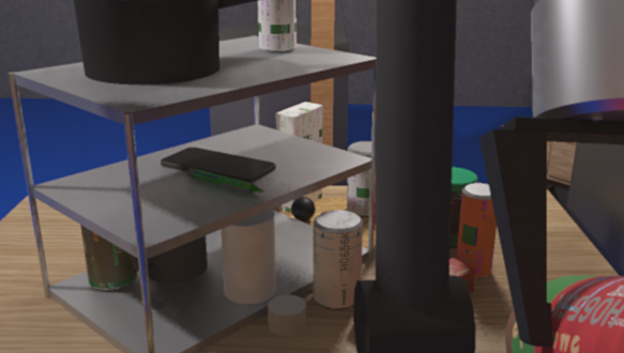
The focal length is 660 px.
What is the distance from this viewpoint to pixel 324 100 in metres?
2.112

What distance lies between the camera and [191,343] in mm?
805

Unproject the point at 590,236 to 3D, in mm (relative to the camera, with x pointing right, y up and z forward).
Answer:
(516, -112, 1218)

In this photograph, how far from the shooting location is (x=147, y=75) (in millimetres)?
763

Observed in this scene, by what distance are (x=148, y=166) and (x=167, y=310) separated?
20.8 centimetres

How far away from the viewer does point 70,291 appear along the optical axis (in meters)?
0.919

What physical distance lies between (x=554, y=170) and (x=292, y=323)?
4.804ft

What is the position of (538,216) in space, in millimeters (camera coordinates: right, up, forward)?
(96, -17, 279)

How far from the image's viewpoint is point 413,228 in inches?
24.14

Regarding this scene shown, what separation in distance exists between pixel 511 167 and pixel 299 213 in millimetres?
866

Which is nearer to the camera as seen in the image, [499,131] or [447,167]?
[499,131]

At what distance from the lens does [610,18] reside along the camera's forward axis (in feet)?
0.879

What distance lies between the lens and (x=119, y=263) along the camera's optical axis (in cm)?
90.8

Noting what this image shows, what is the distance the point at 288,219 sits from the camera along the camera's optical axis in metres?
1.134

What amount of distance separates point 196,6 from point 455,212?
1.684 feet
